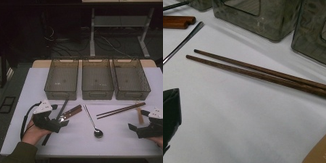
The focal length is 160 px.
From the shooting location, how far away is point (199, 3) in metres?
0.309

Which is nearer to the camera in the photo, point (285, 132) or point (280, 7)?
point (285, 132)

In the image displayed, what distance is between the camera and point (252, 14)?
0.762 feet

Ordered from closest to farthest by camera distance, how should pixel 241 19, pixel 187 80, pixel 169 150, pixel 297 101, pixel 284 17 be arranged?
pixel 169 150 < pixel 297 101 < pixel 187 80 < pixel 284 17 < pixel 241 19

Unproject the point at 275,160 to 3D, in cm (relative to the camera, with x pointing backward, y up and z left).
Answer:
(-12.8, -6.4, -2.5)

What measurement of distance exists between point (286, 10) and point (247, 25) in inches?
2.63

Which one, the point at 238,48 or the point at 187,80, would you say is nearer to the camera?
the point at 187,80

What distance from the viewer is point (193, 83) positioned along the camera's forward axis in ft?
0.619

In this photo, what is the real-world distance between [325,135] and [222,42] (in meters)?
0.184

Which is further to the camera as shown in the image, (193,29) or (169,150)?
(193,29)

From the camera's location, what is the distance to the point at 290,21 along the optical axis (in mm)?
230

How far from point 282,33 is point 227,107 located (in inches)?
5.51

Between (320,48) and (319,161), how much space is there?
126 mm

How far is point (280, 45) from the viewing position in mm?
230

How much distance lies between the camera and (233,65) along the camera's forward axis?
0.681 ft

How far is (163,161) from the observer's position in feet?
0.427

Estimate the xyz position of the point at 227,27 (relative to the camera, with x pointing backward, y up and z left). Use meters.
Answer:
(-0.274, 0.095, 0.029)

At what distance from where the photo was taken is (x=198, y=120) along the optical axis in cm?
15.5

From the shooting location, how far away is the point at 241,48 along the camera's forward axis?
0.230 meters

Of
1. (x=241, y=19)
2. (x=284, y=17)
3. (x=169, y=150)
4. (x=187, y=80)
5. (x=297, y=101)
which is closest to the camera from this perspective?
(x=169, y=150)

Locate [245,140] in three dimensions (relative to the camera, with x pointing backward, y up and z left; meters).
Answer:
(-0.140, -0.052, -0.001)

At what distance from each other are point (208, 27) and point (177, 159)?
8.52 inches

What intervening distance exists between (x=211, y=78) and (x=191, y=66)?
40mm
